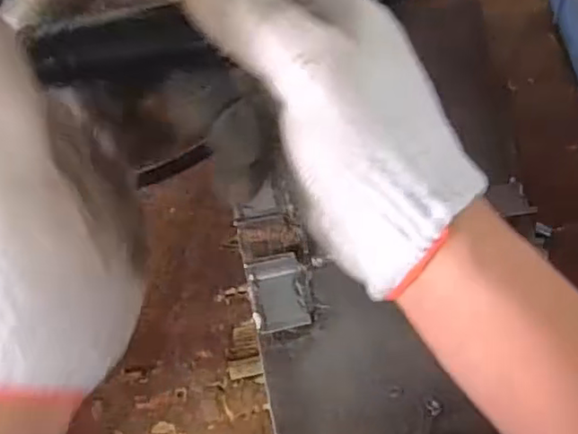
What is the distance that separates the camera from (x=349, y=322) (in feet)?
1.163

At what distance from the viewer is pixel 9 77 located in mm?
217

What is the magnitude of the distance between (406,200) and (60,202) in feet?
0.382

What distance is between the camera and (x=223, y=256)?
0.396m

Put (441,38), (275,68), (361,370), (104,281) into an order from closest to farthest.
(275,68) < (104,281) < (361,370) < (441,38)

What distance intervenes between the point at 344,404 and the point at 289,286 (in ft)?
0.248

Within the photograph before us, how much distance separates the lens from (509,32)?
0.413m

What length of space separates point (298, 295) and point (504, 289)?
16.3cm

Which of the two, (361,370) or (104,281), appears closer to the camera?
(104,281)

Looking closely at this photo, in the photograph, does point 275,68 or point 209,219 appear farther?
point 209,219

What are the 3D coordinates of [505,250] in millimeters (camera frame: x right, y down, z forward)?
(83, 12, 224)

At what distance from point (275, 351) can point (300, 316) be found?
0.079 feet

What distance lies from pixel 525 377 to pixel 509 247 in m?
0.053

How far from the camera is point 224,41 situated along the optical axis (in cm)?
23.6

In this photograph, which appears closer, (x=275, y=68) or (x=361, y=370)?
(x=275, y=68)

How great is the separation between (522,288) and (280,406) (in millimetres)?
176

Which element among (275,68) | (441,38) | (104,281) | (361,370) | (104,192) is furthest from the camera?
(441,38)

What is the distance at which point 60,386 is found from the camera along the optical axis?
0.253 metres

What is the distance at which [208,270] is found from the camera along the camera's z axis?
0.394 meters

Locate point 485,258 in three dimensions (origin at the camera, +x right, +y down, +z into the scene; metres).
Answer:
(0.073, 0.015, 0.218)

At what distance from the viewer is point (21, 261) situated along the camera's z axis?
0.225 metres

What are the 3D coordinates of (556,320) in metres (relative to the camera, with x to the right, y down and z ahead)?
(0.105, 0.040, 0.223)

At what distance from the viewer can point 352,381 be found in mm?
345
